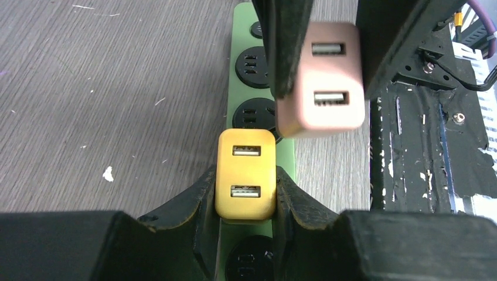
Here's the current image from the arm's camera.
Prompt: First claim: the socket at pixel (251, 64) is closer to the camera than the yellow plug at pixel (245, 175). Second claim: the yellow plug is closer to the camera than the socket. Which should be rejected, the second claim or the first claim?
Response: the first claim

Prompt: If you pan a magnifier downward starting at the photo's top edge, which of the socket or the yellow plug does it pass over first?
Response: the socket

